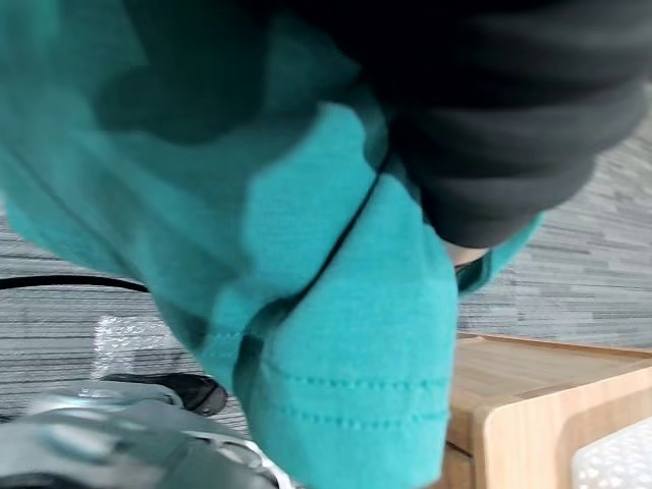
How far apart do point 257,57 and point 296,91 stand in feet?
0.04

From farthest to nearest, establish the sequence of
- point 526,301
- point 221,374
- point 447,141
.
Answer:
point 526,301
point 221,374
point 447,141

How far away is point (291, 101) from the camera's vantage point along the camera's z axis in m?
0.07

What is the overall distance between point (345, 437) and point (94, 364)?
66.0cm

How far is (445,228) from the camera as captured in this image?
0.07 m

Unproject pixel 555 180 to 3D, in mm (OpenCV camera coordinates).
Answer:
(47, -15, 65)

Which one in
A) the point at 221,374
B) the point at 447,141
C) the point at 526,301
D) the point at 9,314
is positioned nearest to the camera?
the point at 447,141

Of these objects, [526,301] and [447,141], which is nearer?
[447,141]

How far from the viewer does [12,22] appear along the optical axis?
0.07 meters

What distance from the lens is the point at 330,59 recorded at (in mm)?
67

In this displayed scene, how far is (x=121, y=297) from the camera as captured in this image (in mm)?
582

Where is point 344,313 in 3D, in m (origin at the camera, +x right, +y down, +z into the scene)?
(0.002, 0.013, 0.070)

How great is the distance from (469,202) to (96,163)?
0.10 metres

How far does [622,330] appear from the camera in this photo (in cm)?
126.4

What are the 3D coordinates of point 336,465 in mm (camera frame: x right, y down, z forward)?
(0, 48, 70)

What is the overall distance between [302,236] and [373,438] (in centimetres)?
4.8

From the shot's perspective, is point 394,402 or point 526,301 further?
point 526,301

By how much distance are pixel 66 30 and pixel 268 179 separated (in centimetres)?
5.5

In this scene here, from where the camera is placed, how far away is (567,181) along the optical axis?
0.07 m

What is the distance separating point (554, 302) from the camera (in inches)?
42.65

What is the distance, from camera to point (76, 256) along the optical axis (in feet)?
0.43

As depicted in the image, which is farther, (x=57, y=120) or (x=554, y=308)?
(x=554, y=308)
